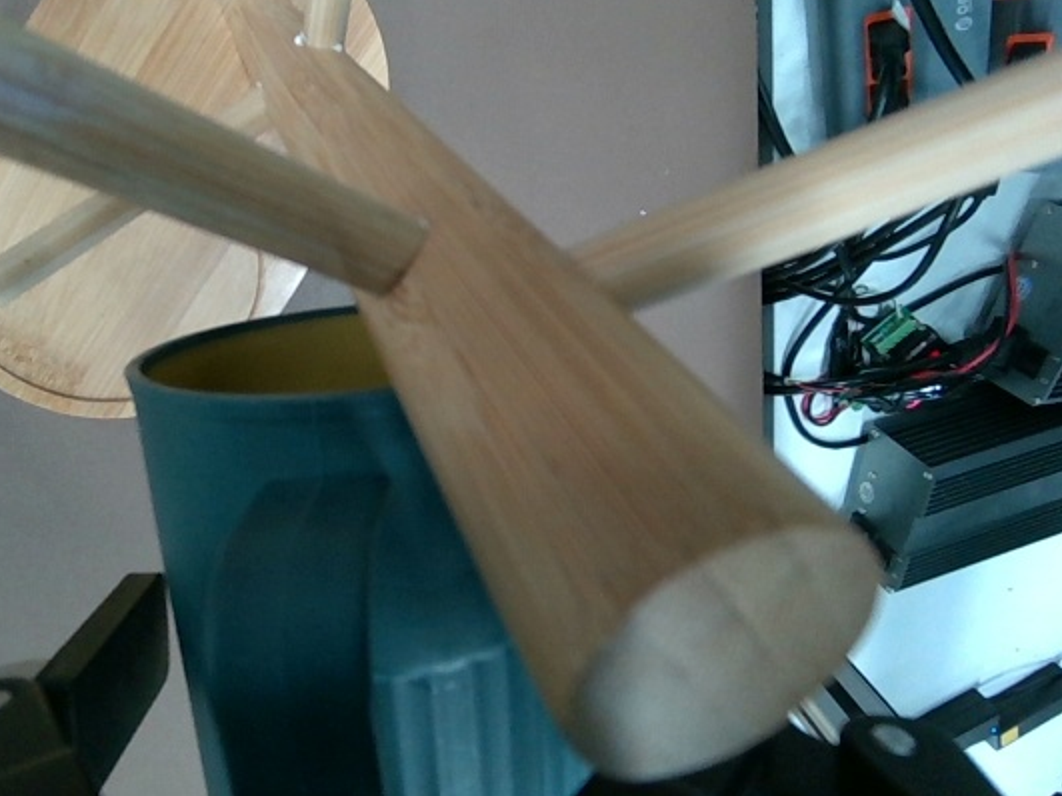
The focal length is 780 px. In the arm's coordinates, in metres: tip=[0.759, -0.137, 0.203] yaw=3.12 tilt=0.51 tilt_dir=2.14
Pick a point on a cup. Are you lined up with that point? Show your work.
Cup: pixel (283, 525)
Where the gripper would land: (263, 268)
Error right in the picture: about -0.018 m, ignoring height (the point only appears right of the landing spot because of the viewpoint)
Error up in the picture: about 0.066 m, ignoring height (the point only appears below the landing spot because of the viewpoint)
Picture right, in the arm's axes = (cos(yaw), sin(yaw)) = (cos(3.12), sin(3.12)) = (-1.000, 0.022)
Picture up, in the arm's axes = (-sin(yaw), cos(yaw)) = (-0.022, -1.000)
Move = error right * picture right + error up * picture up = -0.018 * (-1.000, 0.022) + 0.066 * (-0.022, -1.000) = (0.017, -0.066) m
Target = tip + move = (0.759, -0.137) + (0.017, -0.066) = (0.776, -0.203) m
Length of the move = sqrt(0.017^2 + (-0.066)^2) = 0.068 m
Lined up (within 0.02 m)? 0.068 >= 0.02, so no
